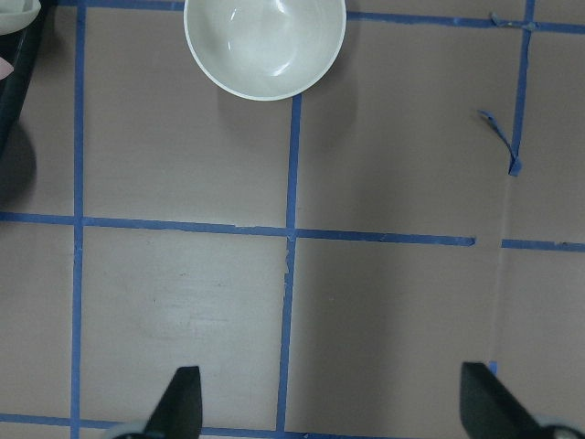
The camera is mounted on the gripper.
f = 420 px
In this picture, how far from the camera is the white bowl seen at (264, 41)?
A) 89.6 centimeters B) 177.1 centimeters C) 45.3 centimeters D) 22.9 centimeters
C) 45.3 centimeters
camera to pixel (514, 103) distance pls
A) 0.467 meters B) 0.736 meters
A) 0.467 meters
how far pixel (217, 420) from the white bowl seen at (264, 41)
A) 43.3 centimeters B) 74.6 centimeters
A) 43.3 centimeters
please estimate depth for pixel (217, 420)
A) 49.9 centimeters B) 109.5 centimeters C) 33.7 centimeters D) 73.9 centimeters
A) 49.9 centimeters
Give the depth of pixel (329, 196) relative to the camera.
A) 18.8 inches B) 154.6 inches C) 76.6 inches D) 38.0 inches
A) 18.8 inches
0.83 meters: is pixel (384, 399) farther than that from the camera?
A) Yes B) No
B) No
